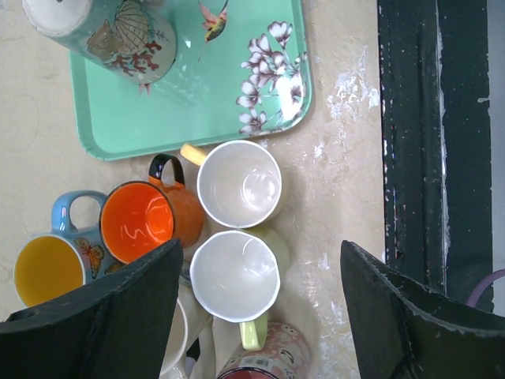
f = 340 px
**To drag a cursor across this photo from the coral mug at [151, 213] to the white mug at [240, 264], which way would you move the mouse, left or right?**
right

**Looking from the camera, on which side of the white mug at [240, 264] would you find the coral mug at [151, 213], right or left?**
left

